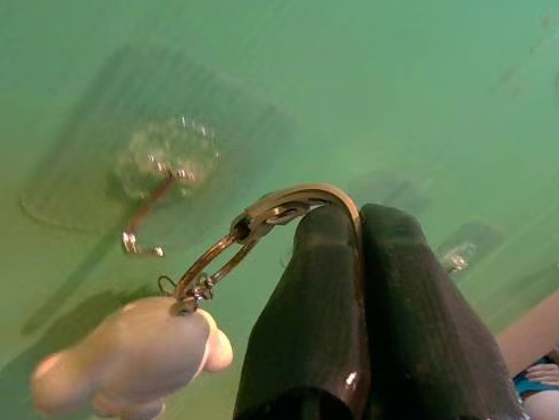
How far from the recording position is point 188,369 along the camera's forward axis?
12.3 centimetres

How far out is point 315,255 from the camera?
0.08m

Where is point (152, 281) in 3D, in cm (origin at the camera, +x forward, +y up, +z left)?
(13.3, -2.0, 3.5)

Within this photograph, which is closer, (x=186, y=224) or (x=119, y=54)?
(x=119, y=54)

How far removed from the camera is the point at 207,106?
0.10 metres

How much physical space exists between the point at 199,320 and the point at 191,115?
54 millimetres

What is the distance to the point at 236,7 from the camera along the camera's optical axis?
0.09 metres

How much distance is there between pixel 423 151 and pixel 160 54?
9.0 centimetres

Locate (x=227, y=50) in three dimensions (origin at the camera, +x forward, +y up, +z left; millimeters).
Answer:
(96, 33, 11)

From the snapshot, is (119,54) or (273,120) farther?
(273,120)

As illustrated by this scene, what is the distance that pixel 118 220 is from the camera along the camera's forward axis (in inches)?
4.49

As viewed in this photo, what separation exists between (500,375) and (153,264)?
0.09 metres

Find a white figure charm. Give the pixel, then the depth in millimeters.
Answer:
(130, 361), 117 millimeters

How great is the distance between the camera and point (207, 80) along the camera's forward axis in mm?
99

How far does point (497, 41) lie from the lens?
0.415 ft

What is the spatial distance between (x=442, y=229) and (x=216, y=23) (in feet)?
0.44

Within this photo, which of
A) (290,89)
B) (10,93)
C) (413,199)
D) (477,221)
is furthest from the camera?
(477,221)

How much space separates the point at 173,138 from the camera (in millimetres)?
105
